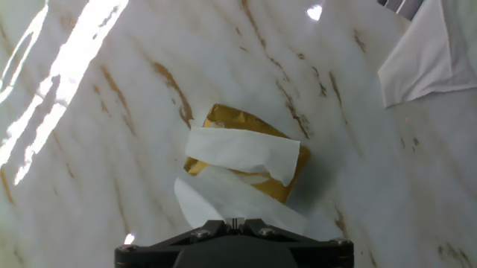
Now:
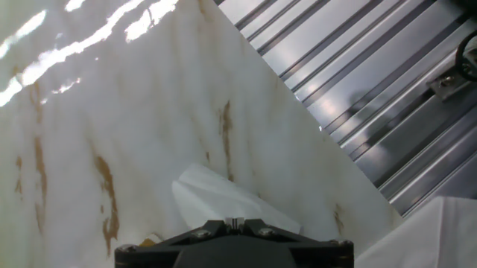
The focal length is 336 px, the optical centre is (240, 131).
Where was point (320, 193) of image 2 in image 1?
[339, 27]
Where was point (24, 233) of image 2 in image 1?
[123, 139]
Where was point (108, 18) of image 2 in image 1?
out of view
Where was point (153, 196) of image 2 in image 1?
[208, 78]
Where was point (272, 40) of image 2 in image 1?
out of view
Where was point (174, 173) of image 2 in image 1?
[217, 54]
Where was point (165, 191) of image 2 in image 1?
[216, 71]
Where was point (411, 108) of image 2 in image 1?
out of view
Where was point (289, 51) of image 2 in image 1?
out of view
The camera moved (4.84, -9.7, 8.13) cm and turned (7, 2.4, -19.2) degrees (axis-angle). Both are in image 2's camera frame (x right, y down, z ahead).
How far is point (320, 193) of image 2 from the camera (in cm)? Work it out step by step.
Same point in image 1: (339, 27)
Lens distortion: small
Without the rotation = (339, 27) rotated by (-7, -2.4, 19.2) degrees = (343, 105)
Disparity in y = 105 - 193 = -88 px
Pixels from centre = 105 - 131 = -26 px
Depth = (focal length × move down - pixels from centre × move ahead) / disparity = (336 × (-9.7) - (-26) × 8.13) / (-88) = (-3259.2 - (-211.38)) / (-88) = -3047.82 / (-88) = 34.6 cm
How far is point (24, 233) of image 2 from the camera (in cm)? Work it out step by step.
Same point in image 1: (123, 139)
Lens distortion: small
Without the rotation = (123, 139) rotated by (-7, -2.4, 19.2) degrees = (104, 138)
Disparity in y = 138 - 233 = -95 px
Pixels from centre = 138 - 131 = 7 px
Depth = (focal length × move down - pixels from centre × move ahead) / disparity = (336 × (-9.7) - 7 × 8.13) / (-95) = (-3259.2 - 56.91) / (-95) = -3316.11 / (-95) = 34.9 cm
